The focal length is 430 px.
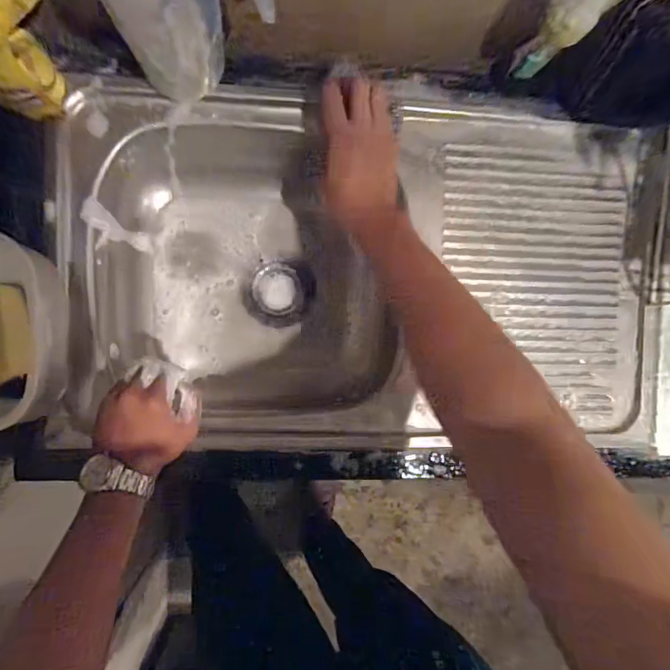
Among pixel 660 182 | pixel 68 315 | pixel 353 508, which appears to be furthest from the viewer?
pixel 353 508

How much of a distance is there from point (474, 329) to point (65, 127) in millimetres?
494

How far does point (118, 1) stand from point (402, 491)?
142.7 cm

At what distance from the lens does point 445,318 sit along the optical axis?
41.6 cm

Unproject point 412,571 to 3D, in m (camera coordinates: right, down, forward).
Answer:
(0.269, 0.838, 1.450)

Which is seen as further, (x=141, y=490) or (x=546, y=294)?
(x=546, y=294)

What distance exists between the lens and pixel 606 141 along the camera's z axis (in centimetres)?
58.7

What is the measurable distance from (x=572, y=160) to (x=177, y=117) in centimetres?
48.1

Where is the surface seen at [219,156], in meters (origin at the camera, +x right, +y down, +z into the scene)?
(-0.163, -0.243, 0.617)

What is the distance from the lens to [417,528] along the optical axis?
1457 mm

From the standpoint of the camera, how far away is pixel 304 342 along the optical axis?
62.1cm

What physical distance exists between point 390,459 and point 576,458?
0.754 ft

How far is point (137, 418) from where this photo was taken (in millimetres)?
406

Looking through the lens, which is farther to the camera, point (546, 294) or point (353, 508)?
point (353, 508)

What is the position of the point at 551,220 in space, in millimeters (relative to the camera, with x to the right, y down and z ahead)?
(272, -140, 583)

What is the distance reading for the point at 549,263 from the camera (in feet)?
1.917

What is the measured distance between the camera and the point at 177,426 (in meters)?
0.442

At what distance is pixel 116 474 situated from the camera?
41.2 cm

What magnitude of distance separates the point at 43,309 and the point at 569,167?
0.630 m

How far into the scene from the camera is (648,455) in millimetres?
570

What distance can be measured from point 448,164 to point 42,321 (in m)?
0.489

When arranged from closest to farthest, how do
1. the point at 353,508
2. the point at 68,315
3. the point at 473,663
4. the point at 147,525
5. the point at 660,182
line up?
the point at 147,525 → the point at 68,315 → the point at 473,663 → the point at 660,182 → the point at 353,508
